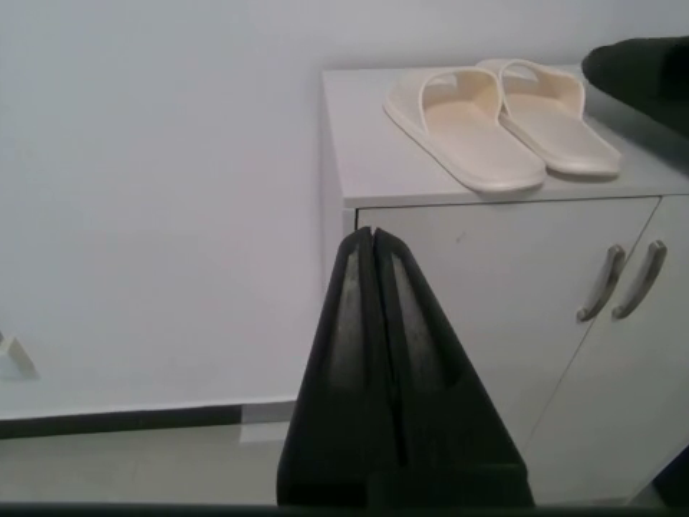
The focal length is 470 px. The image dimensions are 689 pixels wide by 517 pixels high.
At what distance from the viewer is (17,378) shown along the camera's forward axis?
0.709 m

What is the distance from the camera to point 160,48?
1.454 feet

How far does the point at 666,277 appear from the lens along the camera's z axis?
37.6cm

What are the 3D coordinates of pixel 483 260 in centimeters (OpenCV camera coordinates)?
(9.7, 0.2, 33.3)

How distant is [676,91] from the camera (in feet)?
1.028

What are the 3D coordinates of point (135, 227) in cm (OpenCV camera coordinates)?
(-25.2, -3.7, 56.0)

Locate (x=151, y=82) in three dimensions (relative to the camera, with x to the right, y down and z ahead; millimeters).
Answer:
(-191, -174, 461)

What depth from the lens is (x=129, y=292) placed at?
24.53 inches

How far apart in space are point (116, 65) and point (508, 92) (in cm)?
36.0

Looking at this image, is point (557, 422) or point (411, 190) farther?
point (557, 422)

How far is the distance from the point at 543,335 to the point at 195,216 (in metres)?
0.399

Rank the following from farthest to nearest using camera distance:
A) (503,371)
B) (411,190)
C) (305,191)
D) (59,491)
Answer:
(59,491), (305,191), (503,371), (411,190)

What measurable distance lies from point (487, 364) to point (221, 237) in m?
0.346

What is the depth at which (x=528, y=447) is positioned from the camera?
1.782ft

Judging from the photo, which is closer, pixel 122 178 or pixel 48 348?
pixel 122 178

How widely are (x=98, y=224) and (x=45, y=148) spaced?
10.3 cm

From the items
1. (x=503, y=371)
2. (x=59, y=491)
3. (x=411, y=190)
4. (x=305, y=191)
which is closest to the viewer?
(x=411, y=190)

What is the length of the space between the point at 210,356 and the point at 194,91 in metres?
0.416

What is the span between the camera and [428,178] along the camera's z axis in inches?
11.94

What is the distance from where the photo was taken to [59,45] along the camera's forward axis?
43.0 cm

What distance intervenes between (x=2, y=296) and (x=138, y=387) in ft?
0.817

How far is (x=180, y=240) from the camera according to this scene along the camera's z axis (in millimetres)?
580
